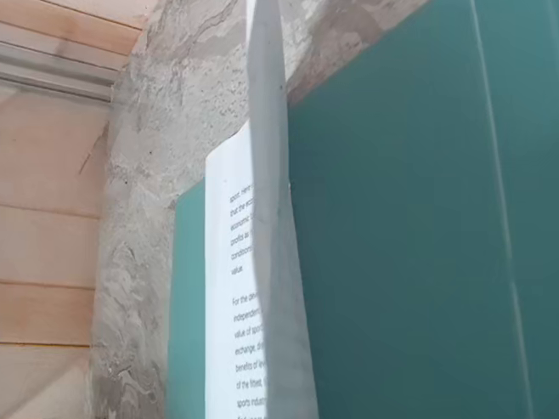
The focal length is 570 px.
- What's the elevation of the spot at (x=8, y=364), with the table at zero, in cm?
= 6.0
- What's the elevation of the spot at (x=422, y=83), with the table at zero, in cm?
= 0.0
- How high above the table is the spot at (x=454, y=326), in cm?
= 0.0
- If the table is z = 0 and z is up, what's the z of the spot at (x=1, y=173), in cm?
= 9.2
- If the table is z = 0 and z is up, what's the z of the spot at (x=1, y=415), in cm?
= 5.9
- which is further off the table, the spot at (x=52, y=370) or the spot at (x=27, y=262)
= spot at (x=27, y=262)
